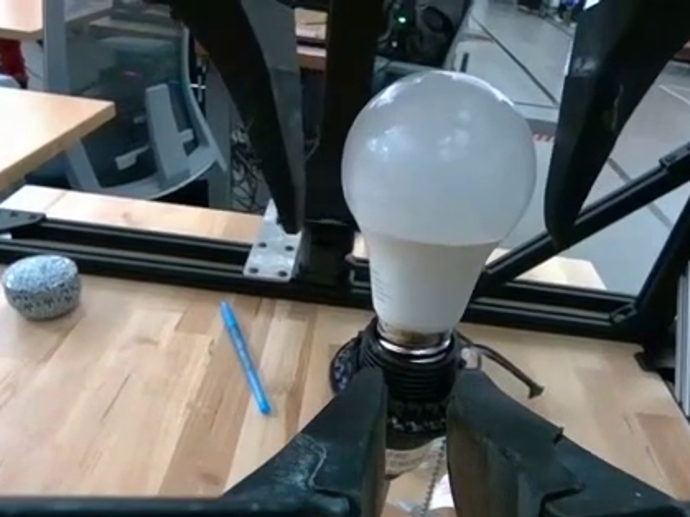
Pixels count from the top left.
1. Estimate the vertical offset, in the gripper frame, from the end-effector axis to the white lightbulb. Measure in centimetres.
Up 4.2 cm
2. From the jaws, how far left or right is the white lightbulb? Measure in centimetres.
Right 0.8 cm
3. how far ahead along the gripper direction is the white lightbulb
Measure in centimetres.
5.2 cm
